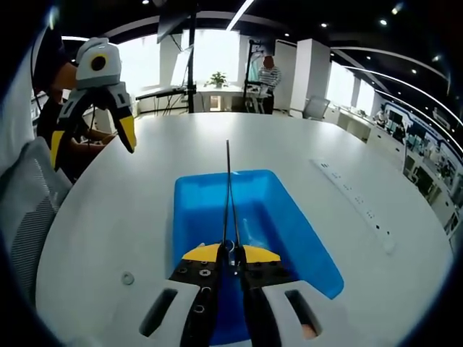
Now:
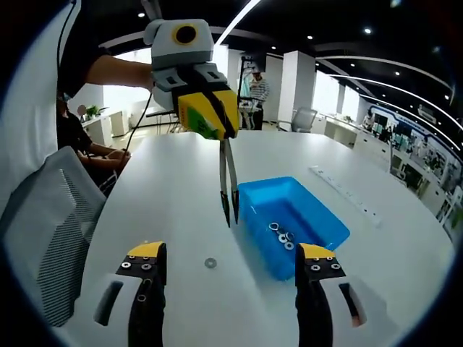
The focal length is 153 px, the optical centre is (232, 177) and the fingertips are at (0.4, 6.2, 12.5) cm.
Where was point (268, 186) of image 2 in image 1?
[233, 181]
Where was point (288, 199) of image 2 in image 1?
[263, 202]
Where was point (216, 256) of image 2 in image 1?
[135, 270]
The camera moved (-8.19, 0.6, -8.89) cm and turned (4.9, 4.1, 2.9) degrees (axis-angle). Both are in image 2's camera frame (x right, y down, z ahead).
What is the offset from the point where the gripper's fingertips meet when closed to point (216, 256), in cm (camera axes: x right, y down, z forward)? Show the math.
Same point in image 1: (135, 270)
Lens distortion: too large to triangulate
Depth ≈ 19.0 cm
Right of the camera ≈ -2.2 cm
Down from the camera ≈ 11.0 cm
Offset = (right, down, depth) − fingertips = (-2.2, 11.0, 19.0) − (0.4, 6.2, 12.5) = (-2.6, 4.8, 6.5) cm
Between the fingers? no
